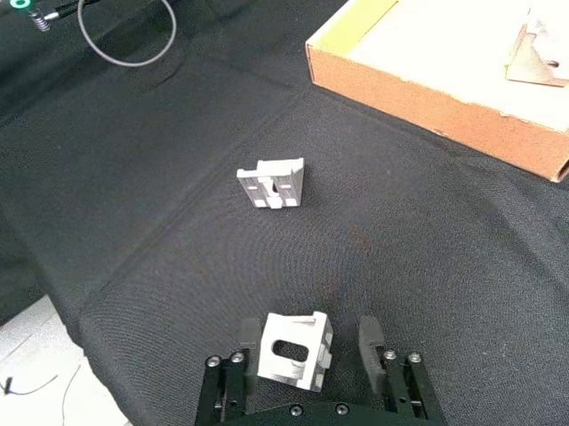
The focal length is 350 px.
(1) Which one is deeper in the image, point column 158, row 46 or point column 424, row 73?
Solution: point column 158, row 46
(2) Point column 296, row 51 and point column 337, row 406: which of them is farther from the lens?
Solution: point column 296, row 51
(3) So which is further, point column 94, row 234 or point column 288, row 273?
Solution: point column 94, row 234
(4) How far do you reckon point column 94, row 234 is from point column 296, row 51 (inches)? Number only.
Solution: 9.6
(5) Point column 337, row 406 from point column 92, row 149, distance (inches)? Number only.
Solution: 12.5
(6) Estimate the true distance between point column 158, row 46 and point column 288, row 273. I need it in inches. Number only.
Solution: 12.2
(7) What's the camera depth reading for point column 92, row 149 (inches)? Number only.
Solution: 12.8
